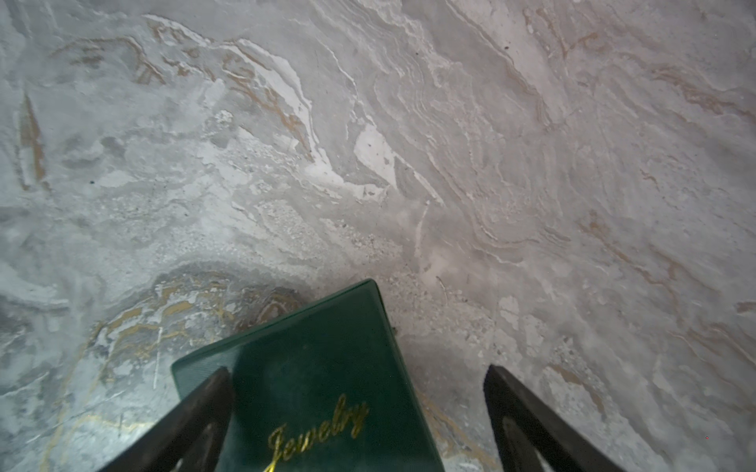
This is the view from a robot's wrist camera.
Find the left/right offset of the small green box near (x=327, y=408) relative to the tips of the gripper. left by 15 millimetres
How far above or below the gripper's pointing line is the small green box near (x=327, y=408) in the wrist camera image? down by 15 millimetres
